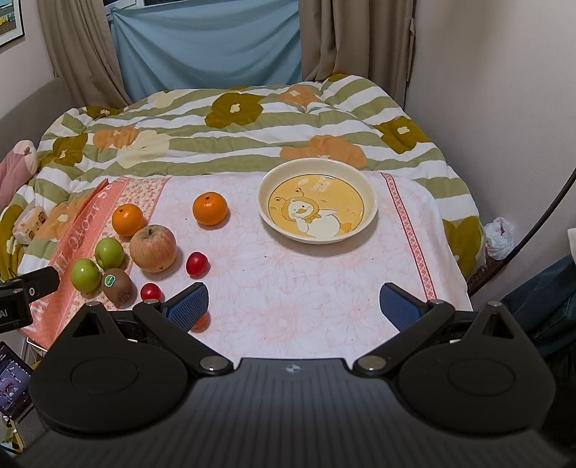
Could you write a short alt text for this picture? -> A black robot gripper reaches over a cloth-covered surface with assorted fruit and a round bowl, with a camouflage-style bedspread behind.
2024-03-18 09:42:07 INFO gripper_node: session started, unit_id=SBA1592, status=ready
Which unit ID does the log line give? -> SBA1592
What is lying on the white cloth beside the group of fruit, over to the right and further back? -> A round cream bowl
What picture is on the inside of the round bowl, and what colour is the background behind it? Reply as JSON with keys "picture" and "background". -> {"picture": "cartoon animal", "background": "yellow"}
depth from camera for the cream dish at (264, 202)
Reply in plain English. -> Roughly 17.5 in.
What's the z-distance of the surface at (483, 151) from the camera? Reply in plain English. -> 33.4 in or so.
